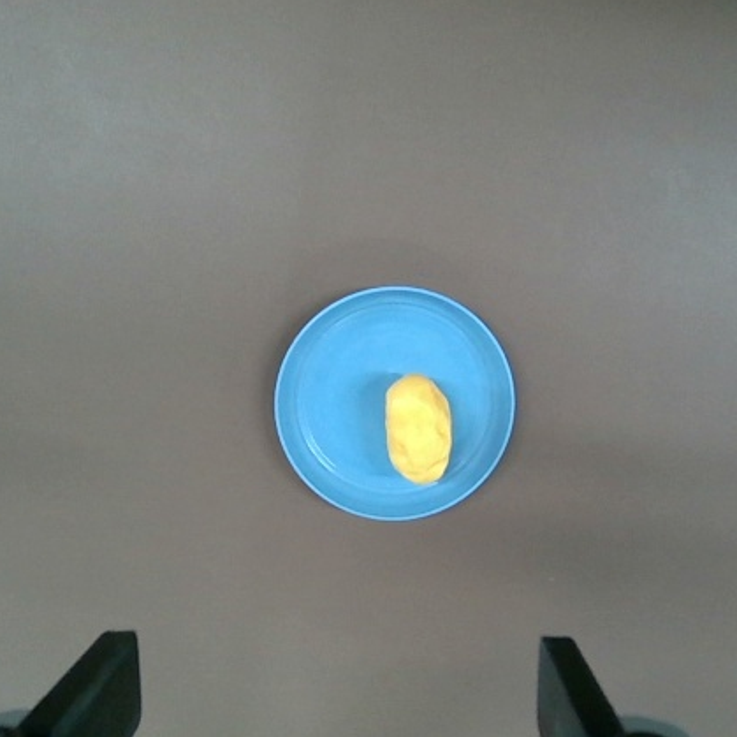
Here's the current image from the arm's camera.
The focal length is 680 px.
[INFO] width (the potato): 5.1 cm
[INFO] approx. length of the potato: 8.9 cm
[INFO] the potato distance to camera: 52.9 cm
